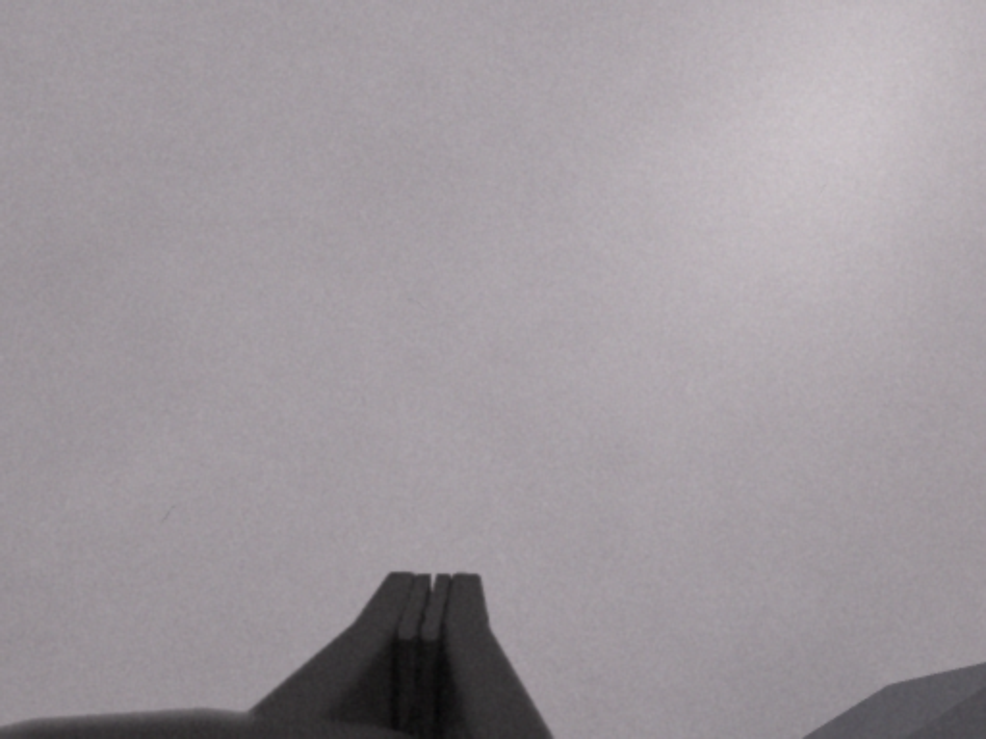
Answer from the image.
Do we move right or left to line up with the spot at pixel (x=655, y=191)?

Should be right.

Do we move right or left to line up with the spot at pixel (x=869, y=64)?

Should be right.

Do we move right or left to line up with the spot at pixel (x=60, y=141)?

Should be left.

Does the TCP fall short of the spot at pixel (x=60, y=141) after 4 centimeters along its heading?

yes

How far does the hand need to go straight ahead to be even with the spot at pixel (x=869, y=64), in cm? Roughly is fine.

13 centimeters.

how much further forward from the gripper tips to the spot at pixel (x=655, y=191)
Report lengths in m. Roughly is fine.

The spot at pixel (x=655, y=191) is 0.10 meters ahead.

